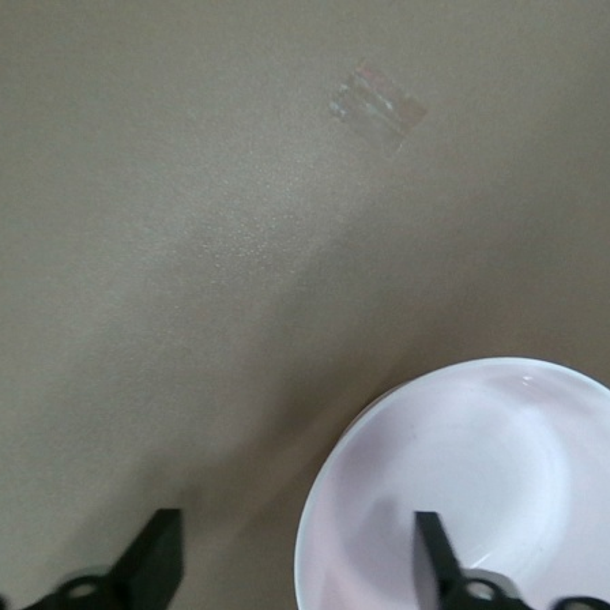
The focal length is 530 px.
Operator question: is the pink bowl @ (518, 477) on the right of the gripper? Yes.
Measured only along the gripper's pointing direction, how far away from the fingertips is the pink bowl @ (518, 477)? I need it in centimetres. 4.0 cm.
